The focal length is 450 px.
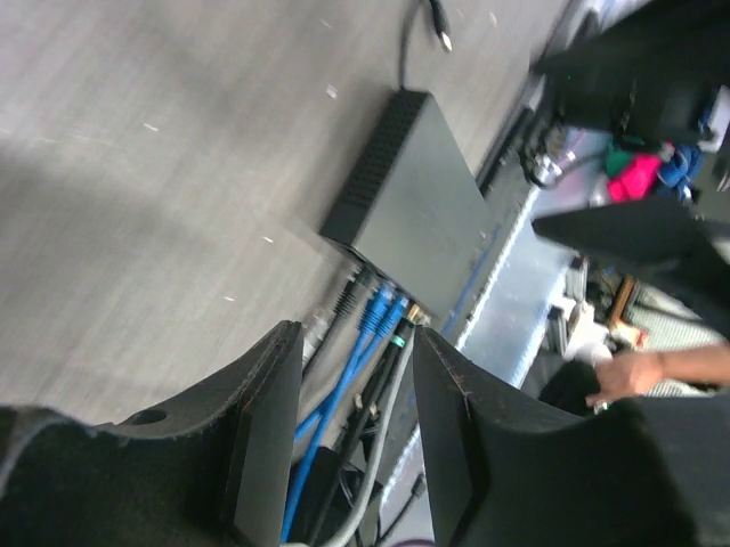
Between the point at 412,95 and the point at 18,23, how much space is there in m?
0.184

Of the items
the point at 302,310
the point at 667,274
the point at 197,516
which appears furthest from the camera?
the point at 302,310

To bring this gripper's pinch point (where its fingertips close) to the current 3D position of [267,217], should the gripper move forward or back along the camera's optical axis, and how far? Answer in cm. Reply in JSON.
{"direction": "forward", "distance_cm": 6.7}

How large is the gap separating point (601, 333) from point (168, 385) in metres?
1.044

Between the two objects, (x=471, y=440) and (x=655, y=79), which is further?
(x=655, y=79)

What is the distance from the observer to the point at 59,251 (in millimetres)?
147

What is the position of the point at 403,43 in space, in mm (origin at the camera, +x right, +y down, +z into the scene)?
(21, -134, 256)

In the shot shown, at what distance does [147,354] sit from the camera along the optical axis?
187 millimetres

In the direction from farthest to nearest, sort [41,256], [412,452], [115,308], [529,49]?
[412,452], [529,49], [115,308], [41,256]

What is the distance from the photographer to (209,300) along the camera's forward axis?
0.205m

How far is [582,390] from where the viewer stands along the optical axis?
93.7 centimetres

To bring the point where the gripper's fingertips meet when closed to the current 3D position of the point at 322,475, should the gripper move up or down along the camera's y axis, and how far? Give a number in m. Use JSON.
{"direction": "down", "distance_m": 0.120}

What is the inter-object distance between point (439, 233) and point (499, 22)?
17.2cm

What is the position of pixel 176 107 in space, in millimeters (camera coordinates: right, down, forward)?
(-70, -62, 163)

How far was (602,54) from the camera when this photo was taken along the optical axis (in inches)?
6.61

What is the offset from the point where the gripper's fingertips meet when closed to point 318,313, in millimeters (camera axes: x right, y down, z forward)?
(-26, 5, 127)

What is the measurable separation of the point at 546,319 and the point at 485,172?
54.8 cm

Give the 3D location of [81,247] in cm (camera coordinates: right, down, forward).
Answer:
(-9.8, -1.0, 15.2)

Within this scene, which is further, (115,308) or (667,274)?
(667,274)

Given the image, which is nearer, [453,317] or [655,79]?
[655,79]

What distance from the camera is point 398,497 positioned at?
19.38 inches

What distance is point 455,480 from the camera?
8.2 centimetres

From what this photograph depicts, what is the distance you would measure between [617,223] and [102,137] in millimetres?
236

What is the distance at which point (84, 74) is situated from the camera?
0.137m

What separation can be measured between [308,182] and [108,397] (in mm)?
133

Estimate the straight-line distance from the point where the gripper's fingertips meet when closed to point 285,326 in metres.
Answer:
0.025

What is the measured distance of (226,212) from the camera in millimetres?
196
